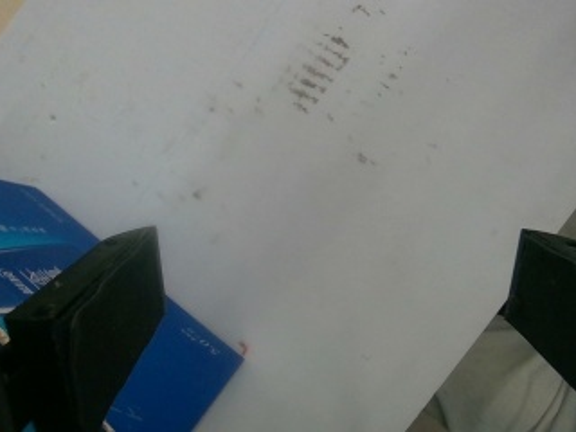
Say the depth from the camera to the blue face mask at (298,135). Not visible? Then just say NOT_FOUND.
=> NOT_FOUND
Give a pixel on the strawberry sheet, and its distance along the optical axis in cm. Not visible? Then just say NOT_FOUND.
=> NOT_FOUND
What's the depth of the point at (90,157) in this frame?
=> ~34.8 centimetres
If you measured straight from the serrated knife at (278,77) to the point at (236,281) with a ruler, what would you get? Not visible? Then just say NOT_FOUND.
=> NOT_FOUND
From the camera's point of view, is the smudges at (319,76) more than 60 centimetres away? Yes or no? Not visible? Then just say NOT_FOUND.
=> no
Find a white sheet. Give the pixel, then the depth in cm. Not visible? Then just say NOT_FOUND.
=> (346,207), 32.4 centimetres
